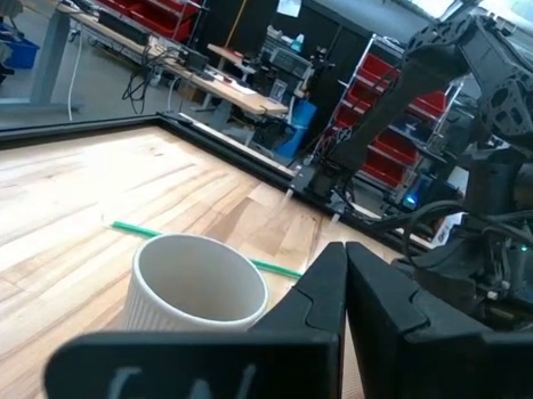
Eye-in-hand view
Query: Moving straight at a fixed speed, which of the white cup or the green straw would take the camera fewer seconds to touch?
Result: The white cup.
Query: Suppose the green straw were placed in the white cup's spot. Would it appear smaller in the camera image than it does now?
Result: No.
